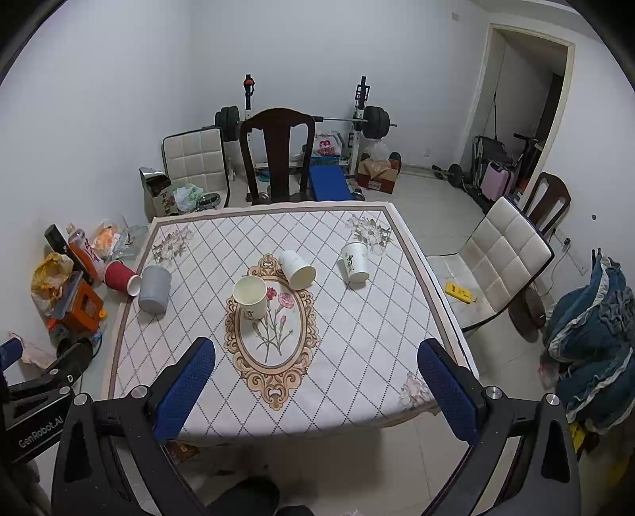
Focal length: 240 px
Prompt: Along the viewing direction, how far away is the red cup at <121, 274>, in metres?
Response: approx. 0.521 m

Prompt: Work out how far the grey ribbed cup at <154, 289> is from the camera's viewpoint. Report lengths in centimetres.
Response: approx. 50.0 cm

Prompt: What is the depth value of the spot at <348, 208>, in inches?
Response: approx. 33.3 in

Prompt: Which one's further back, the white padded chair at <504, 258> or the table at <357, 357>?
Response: the white padded chair

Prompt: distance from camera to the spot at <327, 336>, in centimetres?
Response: approx. 53.3 cm

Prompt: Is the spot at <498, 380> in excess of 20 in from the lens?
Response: yes

